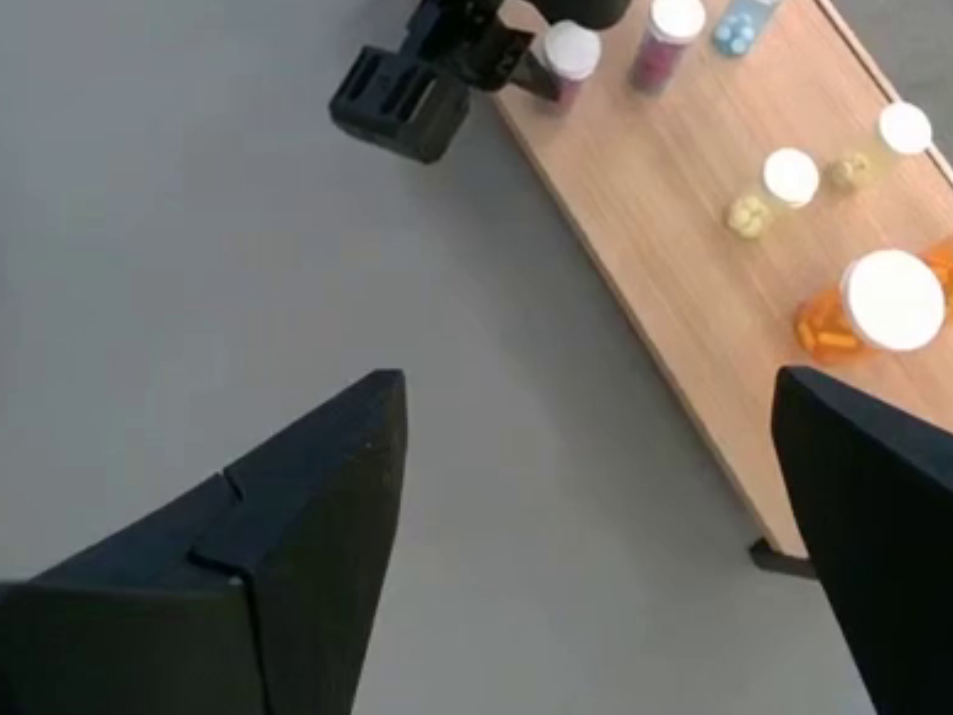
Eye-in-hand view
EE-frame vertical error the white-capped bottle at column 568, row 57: 0.8 inches up.
